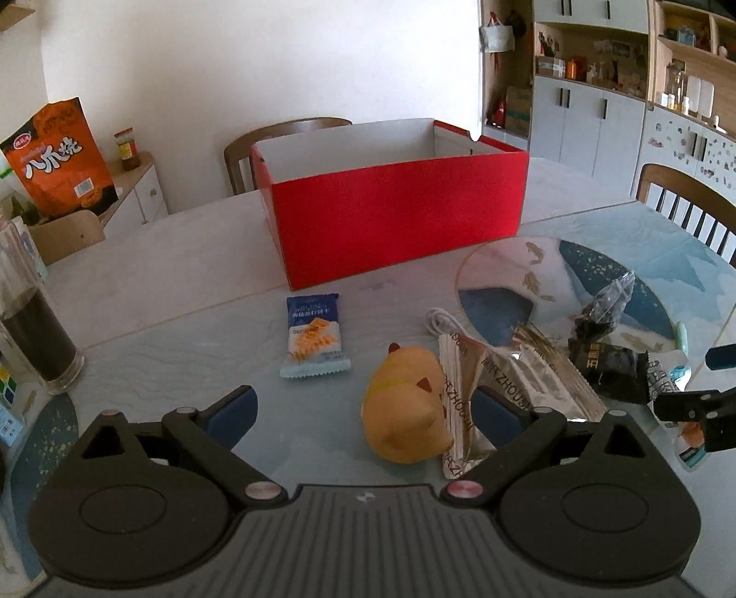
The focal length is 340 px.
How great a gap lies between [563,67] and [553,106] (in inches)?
13.77

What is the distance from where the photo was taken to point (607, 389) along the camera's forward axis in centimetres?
18.9

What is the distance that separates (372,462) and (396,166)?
23.1 centimetres

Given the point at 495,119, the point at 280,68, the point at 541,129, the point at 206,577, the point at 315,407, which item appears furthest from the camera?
the point at 495,119

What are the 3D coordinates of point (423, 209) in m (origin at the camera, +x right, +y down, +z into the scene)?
(0.056, -0.093, 0.316)

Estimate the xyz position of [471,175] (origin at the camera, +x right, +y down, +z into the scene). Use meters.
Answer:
(0.105, -0.129, 0.311)

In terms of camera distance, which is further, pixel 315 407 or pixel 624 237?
pixel 624 237

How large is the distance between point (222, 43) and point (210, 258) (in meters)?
0.910

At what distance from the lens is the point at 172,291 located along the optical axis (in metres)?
0.341

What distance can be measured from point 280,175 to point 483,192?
0.889ft

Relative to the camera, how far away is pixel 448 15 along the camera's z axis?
0.945m

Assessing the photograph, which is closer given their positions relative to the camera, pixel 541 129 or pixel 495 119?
pixel 541 129

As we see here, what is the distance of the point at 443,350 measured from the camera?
0.743 ft

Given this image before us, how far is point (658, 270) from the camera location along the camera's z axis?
0.324 m

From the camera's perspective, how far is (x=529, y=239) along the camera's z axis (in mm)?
381

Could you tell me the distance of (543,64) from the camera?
182.7cm

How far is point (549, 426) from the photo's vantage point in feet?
0.266

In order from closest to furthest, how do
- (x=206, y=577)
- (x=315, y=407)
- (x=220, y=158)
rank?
(x=206, y=577) < (x=315, y=407) < (x=220, y=158)

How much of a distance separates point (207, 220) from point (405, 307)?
36.0 cm

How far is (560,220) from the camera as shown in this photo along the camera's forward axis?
1.389 ft

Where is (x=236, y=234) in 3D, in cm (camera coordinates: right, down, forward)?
(-17.0, -9.7, 43.0)

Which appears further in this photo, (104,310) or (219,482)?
(104,310)

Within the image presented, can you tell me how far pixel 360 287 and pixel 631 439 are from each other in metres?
0.274
